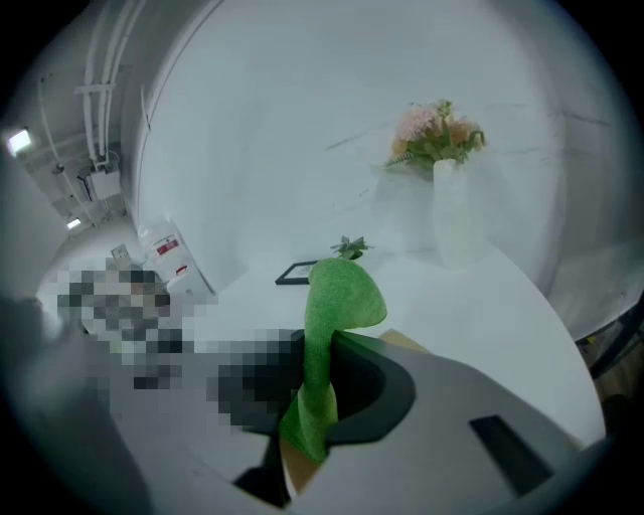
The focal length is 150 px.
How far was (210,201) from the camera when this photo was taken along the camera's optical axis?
0.61 metres

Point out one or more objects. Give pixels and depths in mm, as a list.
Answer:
- book (408, 341): 138 mm
- green cloth (337, 297): 101 mm

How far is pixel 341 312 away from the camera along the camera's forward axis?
10.1 centimetres

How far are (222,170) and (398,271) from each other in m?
0.70

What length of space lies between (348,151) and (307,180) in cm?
13.4

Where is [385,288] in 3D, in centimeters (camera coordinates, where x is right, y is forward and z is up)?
(12.9, 28.7, -6.5)

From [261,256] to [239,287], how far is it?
0.499 feet

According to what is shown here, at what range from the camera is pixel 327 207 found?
0.41m

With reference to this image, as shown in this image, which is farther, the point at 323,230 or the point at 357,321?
the point at 323,230

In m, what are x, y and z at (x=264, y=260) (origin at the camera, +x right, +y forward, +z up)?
(-0.244, 0.621, -0.018)

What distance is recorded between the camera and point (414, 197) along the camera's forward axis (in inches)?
12.12

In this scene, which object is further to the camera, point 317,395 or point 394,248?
point 394,248

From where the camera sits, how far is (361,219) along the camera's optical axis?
38.4 centimetres

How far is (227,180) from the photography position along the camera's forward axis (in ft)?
1.67

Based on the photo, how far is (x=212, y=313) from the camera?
433 mm

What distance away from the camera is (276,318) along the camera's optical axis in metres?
0.32

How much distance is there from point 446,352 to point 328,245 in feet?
1.25

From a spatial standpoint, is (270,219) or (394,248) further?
(270,219)
